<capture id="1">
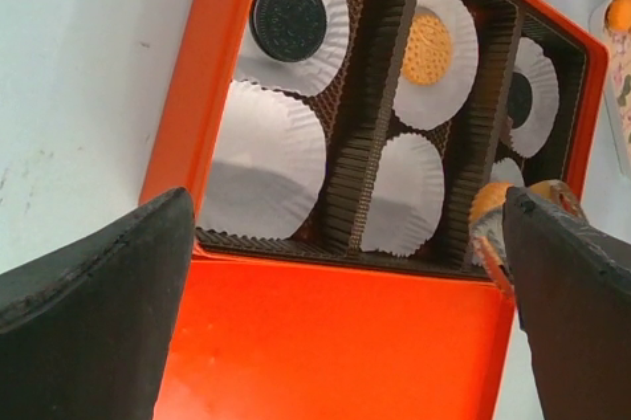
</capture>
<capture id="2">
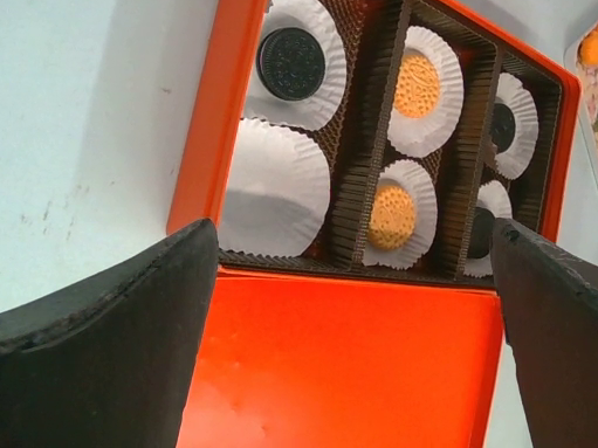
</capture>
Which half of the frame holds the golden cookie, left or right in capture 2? right
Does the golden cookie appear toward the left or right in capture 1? right
